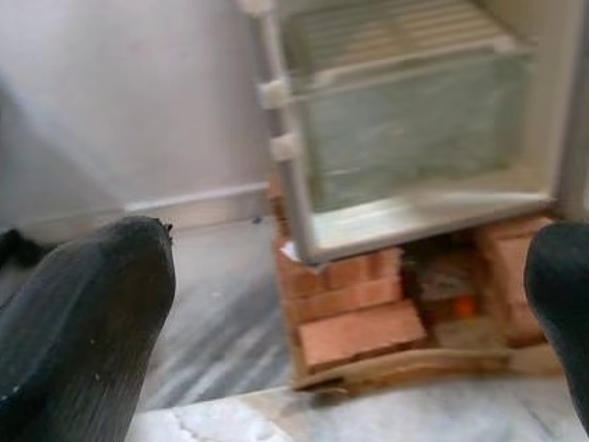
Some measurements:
Do you think pixel [407, 423] or pixel [578, 350] is closer to the camera? Use a full sentence.
Comparing pixel [407, 423] with pixel [578, 350], the nearer to the camera is pixel [578, 350].

Of pixel [79, 277] and pixel [405, 189], which is a longer way from the camera? Use a full sentence.
Of pixel [79, 277] and pixel [405, 189], the one sitting further away is pixel [405, 189].

Depth estimate for pixel [232, 404], please. Use a full sentence.
The camera is separated from pixel [232, 404] by 96.6 cm.

Checking: how far is pixel [232, 404] from pixel [407, 423]? Use a full sentence.
The straight-line distance between pixel [232, 404] and pixel [407, 423] is 29.0 cm.

If I drew a straight line from pixel [537, 402] to pixel [405, 189], how long would it be? Use a full sentence.
distance from pixel [537, 402] to pixel [405, 189] is roughly 39.4 cm

